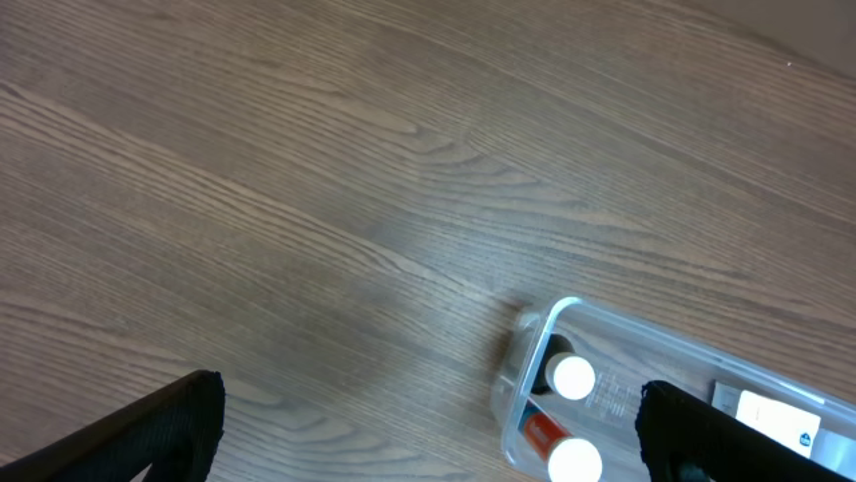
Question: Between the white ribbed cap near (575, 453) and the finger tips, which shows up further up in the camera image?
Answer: The finger tips

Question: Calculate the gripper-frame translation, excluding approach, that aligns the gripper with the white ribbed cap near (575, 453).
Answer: 9.2 cm right; 16.7 cm down

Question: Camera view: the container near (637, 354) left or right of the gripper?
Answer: Right

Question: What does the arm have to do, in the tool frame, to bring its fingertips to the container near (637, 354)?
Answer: 20.4 cm right; 21.4 cm down; 26.3 cm forward

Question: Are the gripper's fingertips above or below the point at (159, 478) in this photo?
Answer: Above

